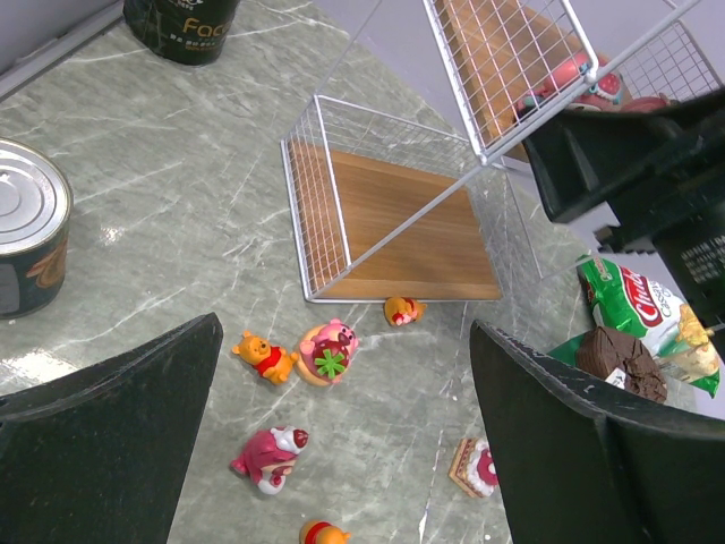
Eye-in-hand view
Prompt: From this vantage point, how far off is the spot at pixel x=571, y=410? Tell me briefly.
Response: 7.7 cm, roughly.

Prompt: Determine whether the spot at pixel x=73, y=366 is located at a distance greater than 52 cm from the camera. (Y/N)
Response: N

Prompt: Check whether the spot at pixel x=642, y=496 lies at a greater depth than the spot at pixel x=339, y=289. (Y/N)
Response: N

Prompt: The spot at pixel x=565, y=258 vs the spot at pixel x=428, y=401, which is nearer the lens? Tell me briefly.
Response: It's the spot at pixel x=428, y=401.

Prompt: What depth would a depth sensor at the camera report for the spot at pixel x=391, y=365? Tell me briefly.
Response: Roughly 47.5 cm.

